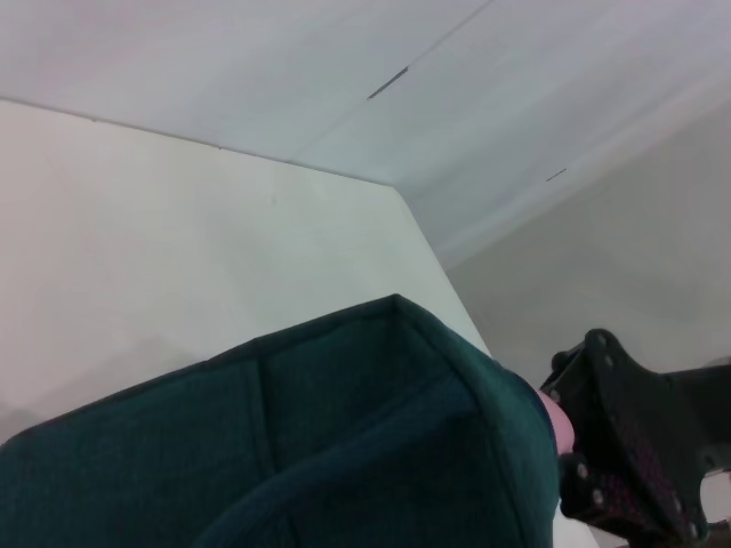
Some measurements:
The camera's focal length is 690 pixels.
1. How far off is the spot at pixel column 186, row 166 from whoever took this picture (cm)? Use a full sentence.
The z-distance from the camera to the spot at pixel column 186, row 166 is 52.6 centimetres.
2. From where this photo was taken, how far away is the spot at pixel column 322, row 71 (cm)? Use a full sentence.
The camera's distance to the spot at pixel column 322, row 71 comes out to 54.1 centimetres.
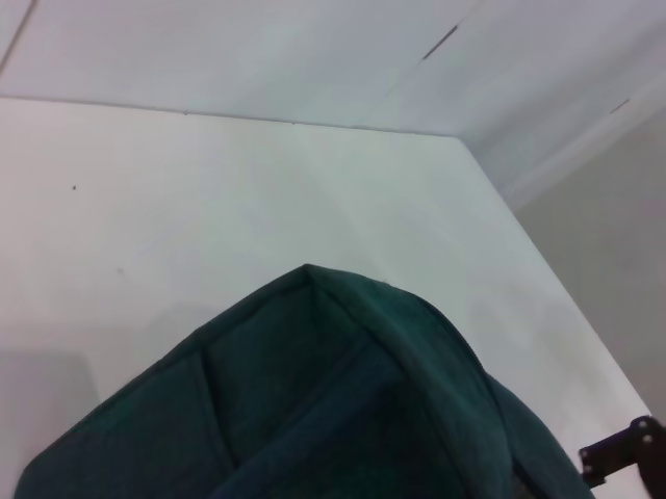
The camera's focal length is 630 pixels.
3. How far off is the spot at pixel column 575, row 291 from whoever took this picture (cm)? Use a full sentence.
The z-distance from the camera to the spot at pixel column 575, row 291 is 167.3 centimetres.
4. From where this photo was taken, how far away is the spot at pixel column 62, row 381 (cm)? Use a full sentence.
The camera's distance to the spot at pixel column 62, row 381 comes out to 31.2 centimetres.
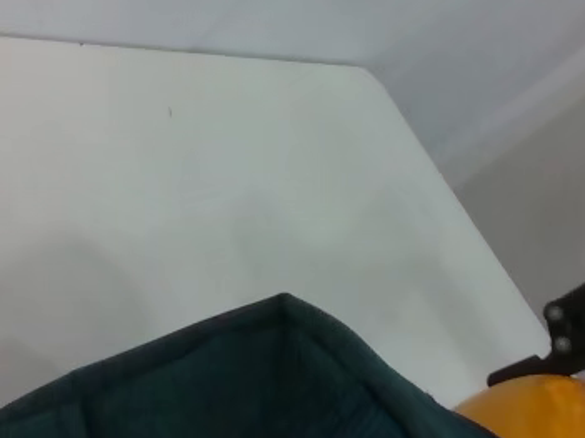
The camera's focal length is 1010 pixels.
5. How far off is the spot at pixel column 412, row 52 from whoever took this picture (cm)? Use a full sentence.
The z-distance from the camera to the spot at pixel column 412, row 52 is 91.1 centimetres.
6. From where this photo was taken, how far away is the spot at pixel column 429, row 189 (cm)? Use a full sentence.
The camera's distance to the spot at pixel column 429, row 189 comes out to 83.0 centimetres.
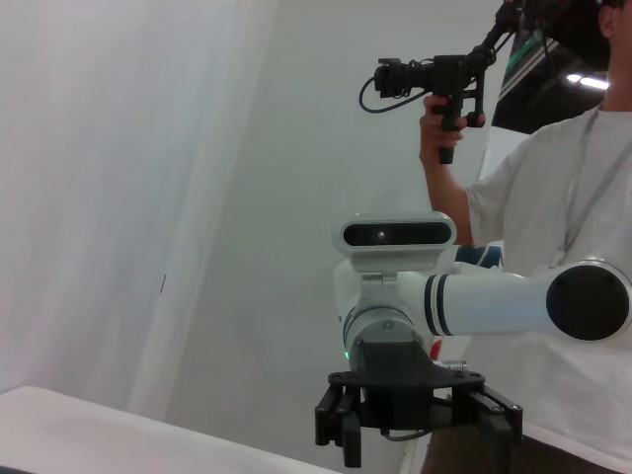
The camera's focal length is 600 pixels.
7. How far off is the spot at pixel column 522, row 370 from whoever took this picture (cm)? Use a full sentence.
The z-distance from the camera to the spot at pixel column 522, row 370 is 103.6 centimetres.
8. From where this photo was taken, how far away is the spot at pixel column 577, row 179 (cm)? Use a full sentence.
The camera's distance to the spot at pixel column 577, row 179 comes out to 103.9 centimetres.
